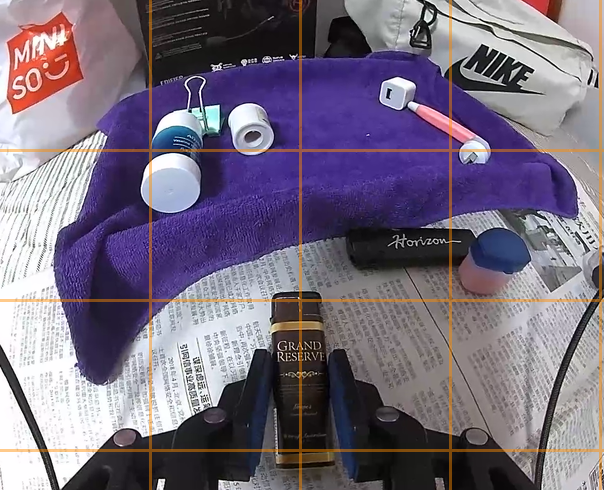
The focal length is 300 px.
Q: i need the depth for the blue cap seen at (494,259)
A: It's about 122 mm away.
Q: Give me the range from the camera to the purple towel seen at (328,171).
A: Roughly 195 mm.
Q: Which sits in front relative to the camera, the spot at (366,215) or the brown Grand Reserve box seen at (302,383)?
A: The brown Grand Reserve box seen at (302,383) is in front.
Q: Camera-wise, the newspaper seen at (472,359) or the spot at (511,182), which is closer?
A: The newspaper seen at (472,359) is closer to the camera.
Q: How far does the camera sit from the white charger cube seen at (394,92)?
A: It's 255 mm away.
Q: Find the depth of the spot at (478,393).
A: Somewhere near 109 mm.
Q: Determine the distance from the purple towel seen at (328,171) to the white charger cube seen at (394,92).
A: About 138 mm.
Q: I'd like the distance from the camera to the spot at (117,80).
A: Its depth is about 249 mm.
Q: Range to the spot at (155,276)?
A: Maybe 129 mm.
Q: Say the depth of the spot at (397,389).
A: Somewhere near 113 mm.
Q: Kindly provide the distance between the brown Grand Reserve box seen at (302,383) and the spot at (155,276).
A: It comes to 83 mm.
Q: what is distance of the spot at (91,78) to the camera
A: I'd say 209 mm.
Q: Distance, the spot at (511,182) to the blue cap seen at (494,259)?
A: Estimated: 85 mm.
